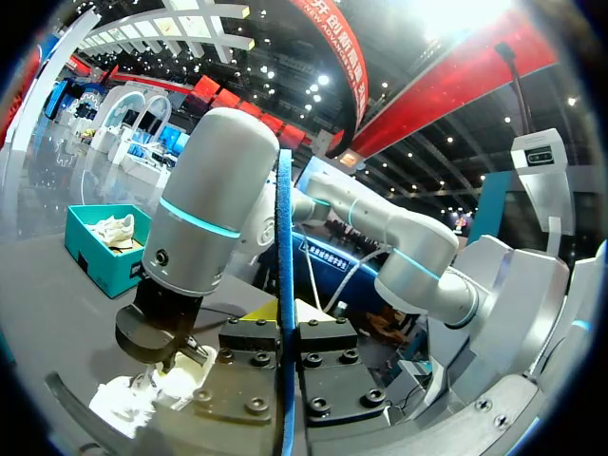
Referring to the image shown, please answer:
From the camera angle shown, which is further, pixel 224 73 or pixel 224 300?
pixel 224 73

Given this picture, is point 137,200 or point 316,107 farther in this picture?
point 316,107

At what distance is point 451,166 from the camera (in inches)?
188.28

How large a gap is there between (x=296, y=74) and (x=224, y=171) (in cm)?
614.2

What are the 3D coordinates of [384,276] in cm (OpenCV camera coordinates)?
(16.9, 9.7, 35.2)

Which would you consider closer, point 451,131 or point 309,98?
point 451,131

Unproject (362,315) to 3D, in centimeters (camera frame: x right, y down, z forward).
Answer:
(112.1, 151.1, 303.0)

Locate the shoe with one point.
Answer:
(143, 393)

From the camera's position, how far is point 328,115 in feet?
19.00

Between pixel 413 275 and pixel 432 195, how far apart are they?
7.89 meters

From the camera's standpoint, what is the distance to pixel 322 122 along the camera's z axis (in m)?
6.29

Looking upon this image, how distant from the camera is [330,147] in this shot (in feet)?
21.49

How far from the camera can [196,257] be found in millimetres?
166

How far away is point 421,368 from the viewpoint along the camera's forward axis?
79.8 centimetres

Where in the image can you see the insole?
(286, 286)

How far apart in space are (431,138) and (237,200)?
252.82 inches

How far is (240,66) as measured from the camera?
4824 mm

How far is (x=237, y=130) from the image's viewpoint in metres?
0.16

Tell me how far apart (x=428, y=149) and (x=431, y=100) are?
2.27 metres
